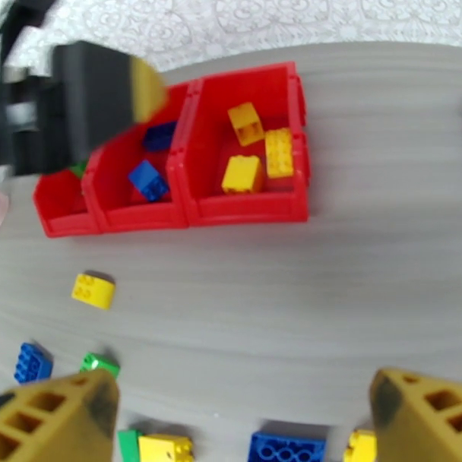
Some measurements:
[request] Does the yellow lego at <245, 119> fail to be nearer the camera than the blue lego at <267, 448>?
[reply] Yes.
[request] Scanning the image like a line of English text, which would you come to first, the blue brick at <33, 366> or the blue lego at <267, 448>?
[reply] The blue brick.
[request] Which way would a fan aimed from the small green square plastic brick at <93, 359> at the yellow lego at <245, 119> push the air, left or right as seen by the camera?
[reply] Right.
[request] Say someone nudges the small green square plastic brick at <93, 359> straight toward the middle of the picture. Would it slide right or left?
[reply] Right.
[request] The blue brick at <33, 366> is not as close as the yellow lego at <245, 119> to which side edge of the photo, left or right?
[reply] Right.
